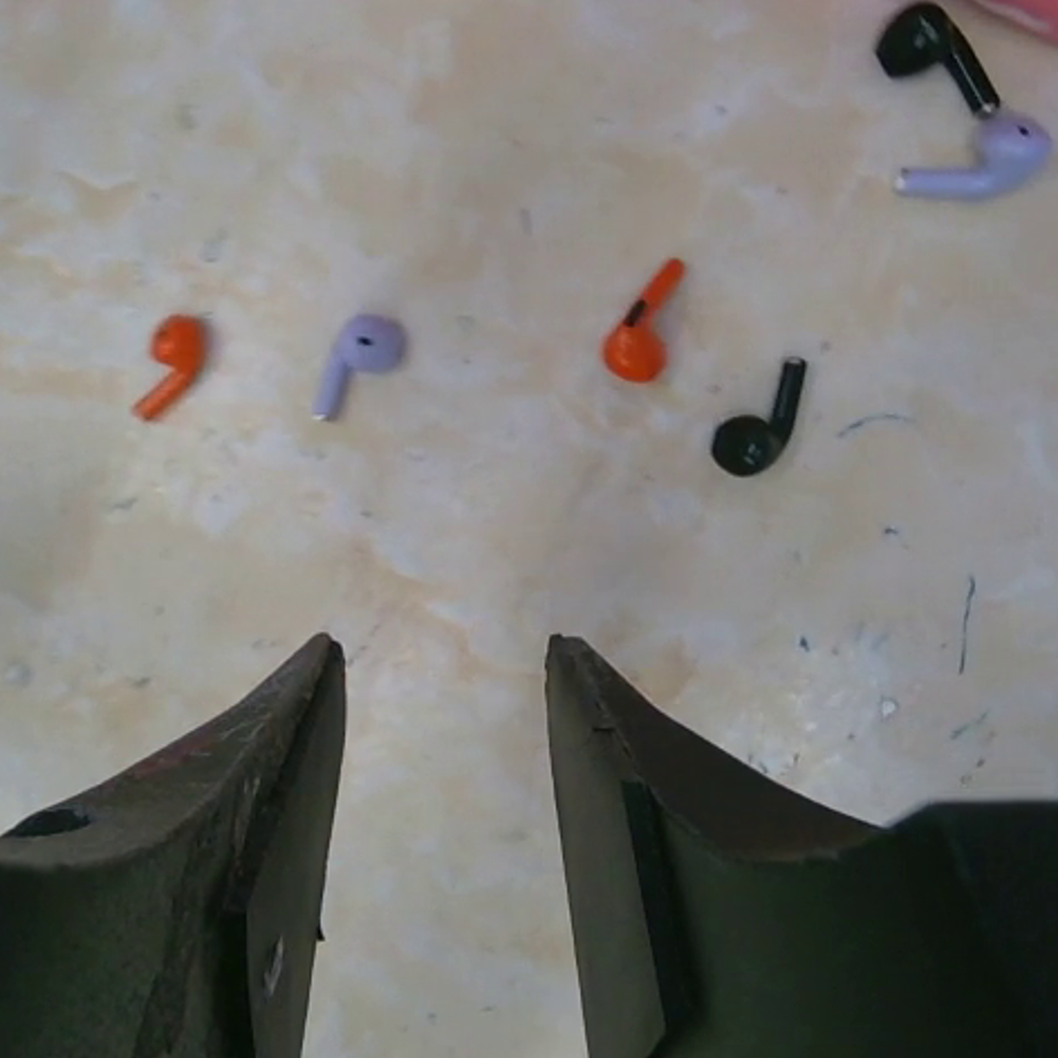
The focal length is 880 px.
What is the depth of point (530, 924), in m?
0.24
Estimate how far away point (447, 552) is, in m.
0.24
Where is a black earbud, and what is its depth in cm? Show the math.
Pixel: (749, 444)
Edges: (722, 467), (801, 391)
Size in pixels = sqrt((801 - 722)^2 + (467 - 391)^2) = 110 px
Physical size: about 2.7 cm
Distance from the camera = focal length * physical size / size in pixels = 880 * 2.7 / 110 = 21.6 cm
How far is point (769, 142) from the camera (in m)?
0.22
